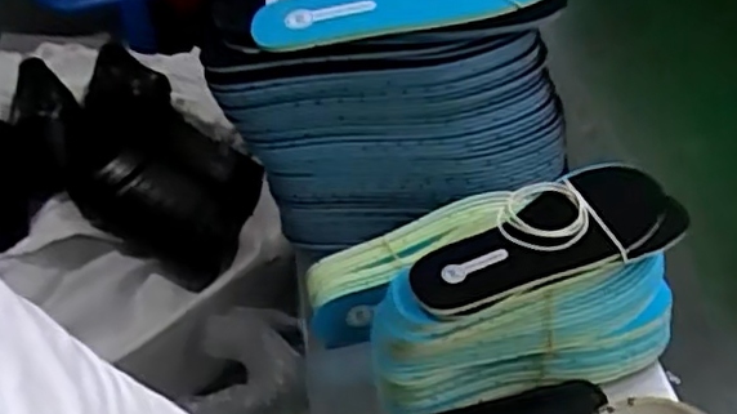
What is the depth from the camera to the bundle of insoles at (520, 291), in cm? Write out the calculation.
Opposite edges: (310, 320), (690, 221)
Actual size across the view: about 25.9 cm
Size in the image = sqrt((690 - 310)^2 + (320 - 221)^2) = 393 px
Focal length: about 810 px
Depth = focal length * actual size / size in the image = 810 * 25.9 / 393 = 53.4 cm
